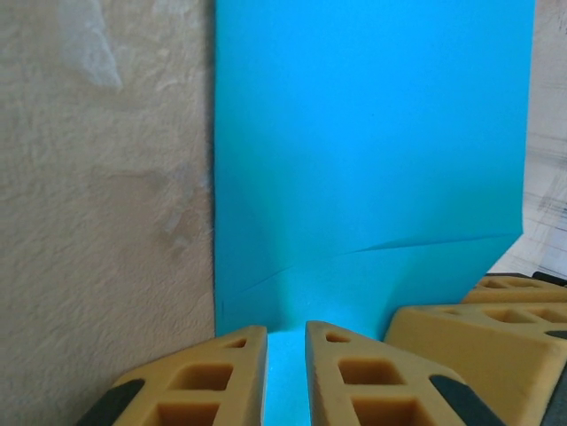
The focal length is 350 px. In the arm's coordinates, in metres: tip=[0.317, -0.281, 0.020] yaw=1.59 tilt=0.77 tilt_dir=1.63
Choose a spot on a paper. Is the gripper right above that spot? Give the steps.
Paper: at (370, 117)
Spot straight below the gripper: (278, 333)
Error right in the picture ~ 0.029 m
Error up in the picture ~ 0.055 m
Picture right, in the arm's axes = (cos(yaw), sin(yaw)) = (cos(1.59), sin(1.59)) = (-0.019, 1.000)
Picture up, in the arm's axes = (-sin(yaw), cos(yaw)) = (-1.000, -0.019)
Move = error right * picture right + error up * picture up = 0.029 * (-0.019, 1.000) + 0.055 * (-1.000, -0.019) = (-0.056, 0.028) m
Target = tip + move = (0.317, -0.281) + (-0.056, 0.028) = (0.261, -0.253) m
Length of the move = sqrt((-0.056)**2 + 0.028**2) = 0.063 m
Lined up (within 0.02 m)? 0.063 >= 0.02, so no
